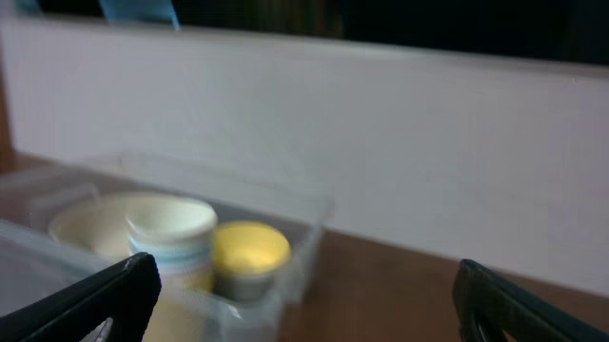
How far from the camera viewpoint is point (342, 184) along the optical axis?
618 mm

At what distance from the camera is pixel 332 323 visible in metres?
0.40

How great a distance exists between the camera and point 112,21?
720 mm

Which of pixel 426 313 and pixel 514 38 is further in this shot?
pixel 514 38

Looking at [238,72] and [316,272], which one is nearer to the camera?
[316,272]

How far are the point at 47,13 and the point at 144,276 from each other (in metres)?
1.00

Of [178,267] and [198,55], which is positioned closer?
[178,267]

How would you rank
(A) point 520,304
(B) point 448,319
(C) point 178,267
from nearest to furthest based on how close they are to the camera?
(A) point 520,304, (C) point 178,267, (B) point 448,319

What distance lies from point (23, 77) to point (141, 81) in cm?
39.5

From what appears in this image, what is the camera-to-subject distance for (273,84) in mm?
613

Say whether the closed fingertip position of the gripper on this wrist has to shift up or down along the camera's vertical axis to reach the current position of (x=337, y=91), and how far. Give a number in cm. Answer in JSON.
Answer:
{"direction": "up", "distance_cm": 18.1}

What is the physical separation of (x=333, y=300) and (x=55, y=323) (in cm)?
41.9

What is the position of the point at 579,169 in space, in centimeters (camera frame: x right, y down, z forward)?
(44.8, 0.0, 49.2)

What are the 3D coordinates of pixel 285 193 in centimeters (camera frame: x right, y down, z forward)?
(-2.4, 3.6, 46.6)

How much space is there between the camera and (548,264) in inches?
21.13

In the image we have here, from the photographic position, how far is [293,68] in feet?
1.95

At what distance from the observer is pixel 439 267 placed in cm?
55.6

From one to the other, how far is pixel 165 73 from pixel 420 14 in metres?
0.53

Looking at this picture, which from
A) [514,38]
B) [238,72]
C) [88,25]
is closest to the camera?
[514,38]

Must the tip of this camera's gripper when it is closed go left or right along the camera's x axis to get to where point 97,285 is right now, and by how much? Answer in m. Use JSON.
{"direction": "left", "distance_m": 0.049}

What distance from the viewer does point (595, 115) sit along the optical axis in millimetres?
471

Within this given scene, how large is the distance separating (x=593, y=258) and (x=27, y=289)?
799mm

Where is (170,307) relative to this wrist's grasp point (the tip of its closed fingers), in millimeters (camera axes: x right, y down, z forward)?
(-105, 76, 152)

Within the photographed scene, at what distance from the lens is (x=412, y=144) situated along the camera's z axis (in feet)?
1.84

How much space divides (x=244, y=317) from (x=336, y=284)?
0.919ft

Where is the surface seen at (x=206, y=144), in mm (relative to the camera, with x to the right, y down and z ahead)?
(-213, -56, 693)

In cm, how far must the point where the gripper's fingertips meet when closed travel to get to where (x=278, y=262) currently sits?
33.5
